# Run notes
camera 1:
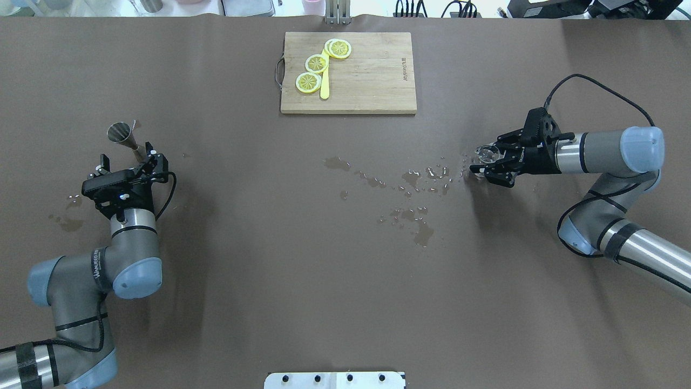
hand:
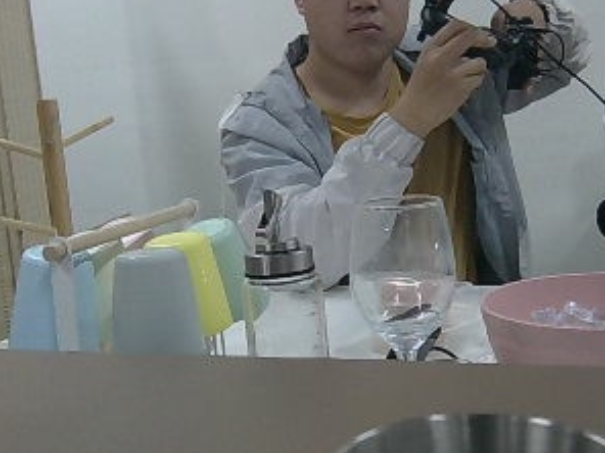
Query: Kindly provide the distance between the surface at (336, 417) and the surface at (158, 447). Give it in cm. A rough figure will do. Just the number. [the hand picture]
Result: 10
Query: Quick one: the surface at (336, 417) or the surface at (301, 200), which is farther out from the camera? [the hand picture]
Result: surface at (301, 200)
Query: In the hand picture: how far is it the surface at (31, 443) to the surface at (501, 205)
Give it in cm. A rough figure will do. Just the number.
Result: 95
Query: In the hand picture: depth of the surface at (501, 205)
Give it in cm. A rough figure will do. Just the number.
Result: 135
